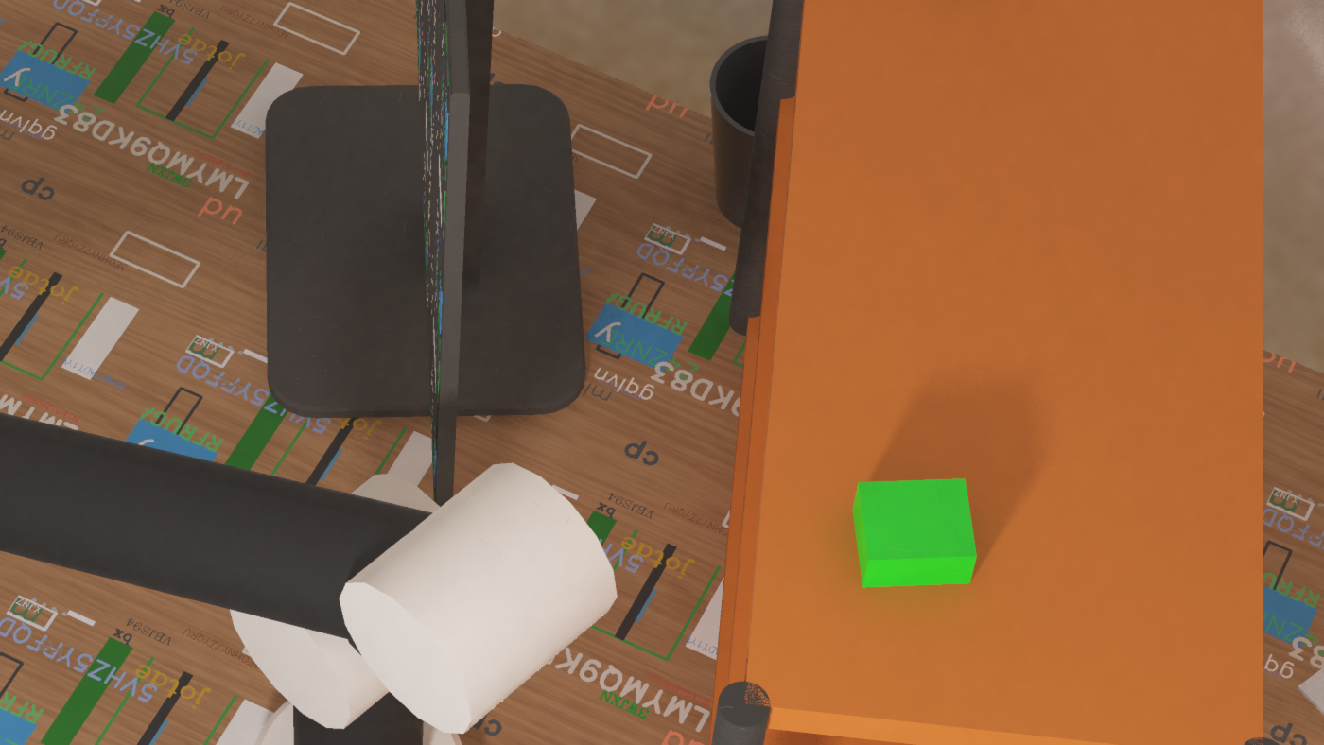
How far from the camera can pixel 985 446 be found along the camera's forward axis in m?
1.625

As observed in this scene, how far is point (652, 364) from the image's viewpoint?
2120 millimetres

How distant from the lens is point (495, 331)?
2.113m

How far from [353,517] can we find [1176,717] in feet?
1.235

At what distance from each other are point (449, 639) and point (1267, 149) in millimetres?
719

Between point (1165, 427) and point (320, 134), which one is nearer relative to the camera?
point (1165, 427)

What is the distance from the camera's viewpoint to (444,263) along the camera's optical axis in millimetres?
1708

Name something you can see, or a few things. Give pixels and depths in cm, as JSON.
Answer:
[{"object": "block", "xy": [914, 532], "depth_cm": 157.4}]

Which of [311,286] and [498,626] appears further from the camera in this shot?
[311,286]

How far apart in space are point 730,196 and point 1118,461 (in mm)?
566

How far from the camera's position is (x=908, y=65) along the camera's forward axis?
173.7 cm

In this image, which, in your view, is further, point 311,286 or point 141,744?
point 311,286

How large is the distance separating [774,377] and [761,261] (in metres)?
0.445

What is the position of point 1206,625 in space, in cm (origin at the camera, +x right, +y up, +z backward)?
(21.9, -10.2, -158.3)

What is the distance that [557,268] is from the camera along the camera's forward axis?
2.140 metres

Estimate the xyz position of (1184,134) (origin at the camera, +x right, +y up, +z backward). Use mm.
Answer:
(230, 104, -1725)

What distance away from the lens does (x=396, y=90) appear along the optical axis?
2.202m

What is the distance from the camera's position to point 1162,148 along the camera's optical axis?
5.644ft
